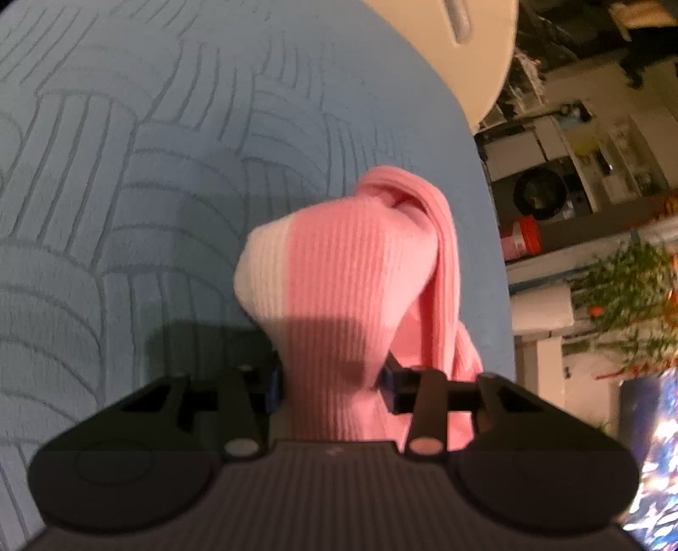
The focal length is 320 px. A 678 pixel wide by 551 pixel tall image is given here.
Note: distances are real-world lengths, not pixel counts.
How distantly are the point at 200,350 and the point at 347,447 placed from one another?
10.4 centimetres

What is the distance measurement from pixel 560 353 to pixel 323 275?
8.229ft

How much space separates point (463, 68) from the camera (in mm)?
815

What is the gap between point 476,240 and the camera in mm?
539

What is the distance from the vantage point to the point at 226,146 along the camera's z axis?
174 mm

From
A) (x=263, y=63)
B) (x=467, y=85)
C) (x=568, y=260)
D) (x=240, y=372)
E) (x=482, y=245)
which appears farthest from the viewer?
(x=568, y=260)

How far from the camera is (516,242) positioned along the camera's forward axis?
2.20m

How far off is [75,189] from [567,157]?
333.5cm

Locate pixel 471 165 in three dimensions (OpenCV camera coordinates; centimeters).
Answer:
(31.7, -27.7, 65.8)

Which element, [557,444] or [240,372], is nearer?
[557,444]

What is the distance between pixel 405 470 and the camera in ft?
0.18

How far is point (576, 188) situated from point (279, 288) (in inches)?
122.98

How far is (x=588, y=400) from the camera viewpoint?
1.81 metres

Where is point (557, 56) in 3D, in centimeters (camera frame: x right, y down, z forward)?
(214.6, -219.8, 185.8)

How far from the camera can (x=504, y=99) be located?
2.16 meters

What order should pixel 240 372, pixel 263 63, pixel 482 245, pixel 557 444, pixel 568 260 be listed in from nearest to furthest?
pixel 557 444
pixel 240 372
pixel 263 63
pixel 482 245
pixel 568 260

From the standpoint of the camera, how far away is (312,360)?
0.12m

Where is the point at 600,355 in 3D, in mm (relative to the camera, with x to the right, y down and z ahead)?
(2058, 564, 1763)

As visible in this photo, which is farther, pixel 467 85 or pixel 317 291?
pixel 467 85

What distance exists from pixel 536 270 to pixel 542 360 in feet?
2.28

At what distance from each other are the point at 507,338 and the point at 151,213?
646 millimetres

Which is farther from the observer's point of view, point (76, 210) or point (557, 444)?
point (76, 210)

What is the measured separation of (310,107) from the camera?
9.73 inches
